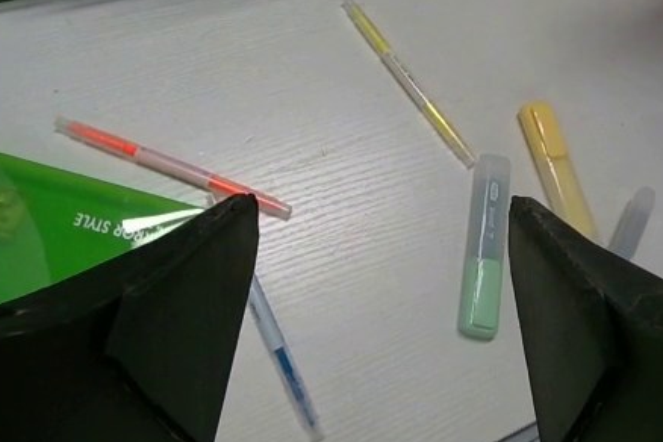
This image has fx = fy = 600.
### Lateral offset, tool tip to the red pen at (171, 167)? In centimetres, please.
14 cm to the left

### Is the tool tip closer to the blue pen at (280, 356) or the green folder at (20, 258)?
the blue pen

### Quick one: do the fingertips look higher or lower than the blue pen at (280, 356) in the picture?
higher

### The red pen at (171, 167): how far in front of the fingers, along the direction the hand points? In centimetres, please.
14 cm

